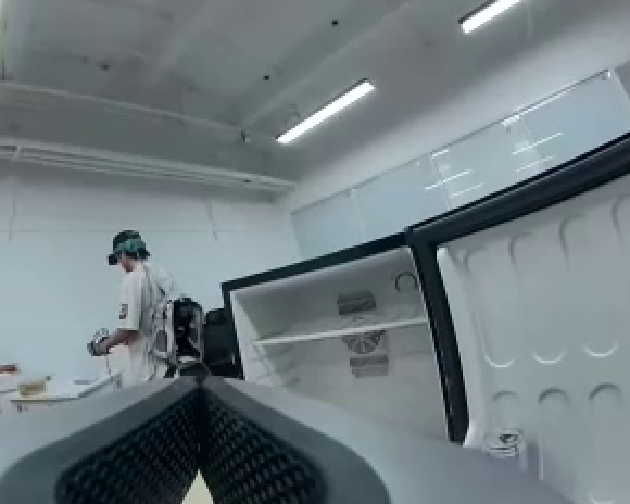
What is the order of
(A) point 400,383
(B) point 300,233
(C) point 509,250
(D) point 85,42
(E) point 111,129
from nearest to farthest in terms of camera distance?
(C) point 509,250 < (A) point 400,383 < (D) point 85,42 < (E) point 111,129 < (B) point 300,233

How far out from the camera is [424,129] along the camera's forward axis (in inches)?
183.37

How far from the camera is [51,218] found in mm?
2597

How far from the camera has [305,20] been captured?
3.33 metres

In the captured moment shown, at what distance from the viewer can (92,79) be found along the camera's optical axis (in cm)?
288.6

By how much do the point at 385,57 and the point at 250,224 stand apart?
309.8 cm

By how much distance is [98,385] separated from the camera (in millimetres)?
1898

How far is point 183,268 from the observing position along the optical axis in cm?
380.9

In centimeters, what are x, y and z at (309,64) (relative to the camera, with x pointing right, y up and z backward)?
(3.7, 248.6, -407.0)

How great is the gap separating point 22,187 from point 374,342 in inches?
139.73

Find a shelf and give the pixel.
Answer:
(348, 329)

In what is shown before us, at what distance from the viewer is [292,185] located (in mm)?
5420

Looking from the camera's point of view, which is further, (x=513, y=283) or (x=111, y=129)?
(x=111, y=129)

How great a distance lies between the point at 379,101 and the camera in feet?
16.17

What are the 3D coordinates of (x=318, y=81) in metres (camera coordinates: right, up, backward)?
(0.142, 2.396, -4.407)

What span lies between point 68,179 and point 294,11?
315.7 centimetres

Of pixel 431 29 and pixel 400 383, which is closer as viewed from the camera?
pixel 400 383

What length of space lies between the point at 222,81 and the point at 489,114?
11.721ft
